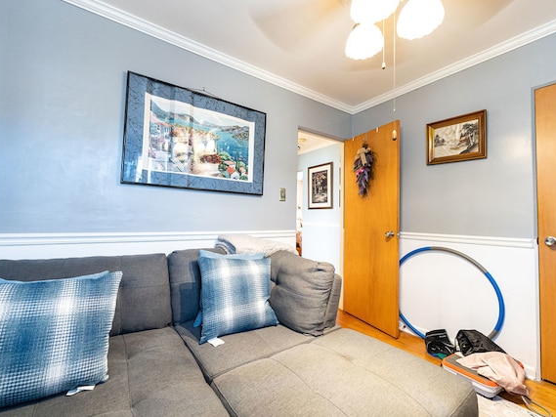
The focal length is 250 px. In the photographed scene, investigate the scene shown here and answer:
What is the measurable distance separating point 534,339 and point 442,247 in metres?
0.83

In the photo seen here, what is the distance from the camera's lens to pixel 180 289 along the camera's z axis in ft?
4.90

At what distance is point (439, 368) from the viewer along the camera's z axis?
38.4 inches

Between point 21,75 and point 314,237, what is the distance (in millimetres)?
3734

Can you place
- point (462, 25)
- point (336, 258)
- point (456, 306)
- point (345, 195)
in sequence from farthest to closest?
1. point (336, 258)
2. point (345, 195)
3. point (456, 306)
4. point (462, 25)

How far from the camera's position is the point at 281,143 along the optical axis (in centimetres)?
248

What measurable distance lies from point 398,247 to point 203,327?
1.88 meters

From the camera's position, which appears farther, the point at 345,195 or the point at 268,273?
the point at 345,195

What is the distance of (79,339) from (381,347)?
48.8 inches

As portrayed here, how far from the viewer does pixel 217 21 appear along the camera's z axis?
5.81 ft

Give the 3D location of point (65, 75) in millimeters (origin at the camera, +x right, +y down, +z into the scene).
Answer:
(-1298, -816, 1578)

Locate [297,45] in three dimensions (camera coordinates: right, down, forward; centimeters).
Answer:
(16, -129, 196)

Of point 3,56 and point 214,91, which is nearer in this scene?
point 3,56

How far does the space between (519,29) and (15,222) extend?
3.51 m

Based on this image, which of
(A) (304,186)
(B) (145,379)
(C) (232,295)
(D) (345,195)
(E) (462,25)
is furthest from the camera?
(A) (304,186)

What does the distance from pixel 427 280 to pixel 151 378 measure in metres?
2.31

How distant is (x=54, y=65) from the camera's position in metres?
1.55

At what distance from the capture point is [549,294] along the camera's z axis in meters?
1.62

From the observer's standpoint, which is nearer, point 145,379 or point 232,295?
point 145,379

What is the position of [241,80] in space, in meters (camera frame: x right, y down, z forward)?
(-0.32, -1.15, 2.25)

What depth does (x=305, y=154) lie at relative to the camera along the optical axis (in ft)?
15.2

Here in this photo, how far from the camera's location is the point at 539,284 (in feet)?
5.47

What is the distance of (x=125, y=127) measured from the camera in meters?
1.72
